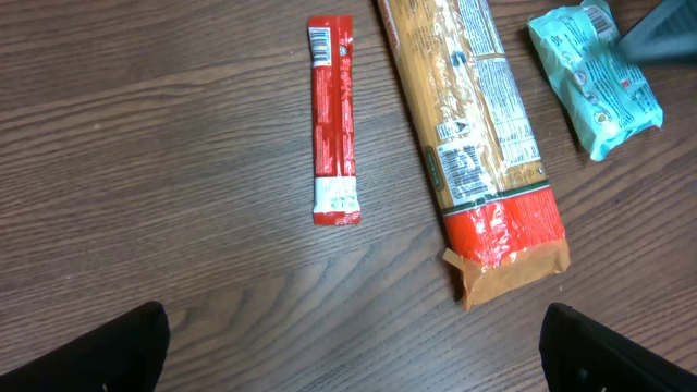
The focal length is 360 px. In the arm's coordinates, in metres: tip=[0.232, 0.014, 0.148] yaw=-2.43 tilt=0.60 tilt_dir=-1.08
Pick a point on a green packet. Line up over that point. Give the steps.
Green packet: at (601, 87)
Where the gripper would land: (315, 272)
Gap right in the picture: about 0.216 m
Gap up in the picture: about 0.141 m
Picture right, in the arm's axes = (cos(yaw), sin(yaw)) = (cos(-2.43), sin(-2.43)) = (-0.757, -0.653)
Picture up, in the arm's axes = (-sin(yaw), cos(yaw)) = (0.653, -0.757)
Move = gap right * picture right + gap up * picture up = 0.216 * (-0.757, -0.653) + 0.141 * (0.653, -0.757) = (-0.071, -0.248) m
Target = tip + move = (0.232, 0.014) + (-0.071, -0.248) = (0.161, -0.234) m
Distance to move = sqrt((-0.071)^2 + (-0.248)^2) = 0.258 m
Already lined up (within 0.02 m)? 0.258 >= 0.02, so no
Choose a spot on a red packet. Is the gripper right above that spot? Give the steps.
Red packet: at (338, 208)
Where the gripper would land: (315, 272)
Gap right in the picture: about 0.015 m
Gap up in the picture: about 0.045 m
Picture right, in the arm's axes = (cos(yaw), sin(yaw)) = (cos(-2.43), sin(-2.43)) = (-0.757, -0.653)
Picture up, in the arm's axes = (-sin(yaw), cos(yaw)) = (0.653, -0.757)
Move = gap right * picture right + gap up * picture up = 0.015 * (-0.757, -0.653) + 0.045 * (0.653, -0.757) = (0.018, -0.044) m
Target = tip + move = (0.232, 0.014) + (0.018, -0.044) = (0.250, -0.030) m
Distance to move = sqrt(0.018^2 + (-0.044)^2) = 0.048 m
Lined up (within 0.02 m)? 0.048 >= 0.02, so no
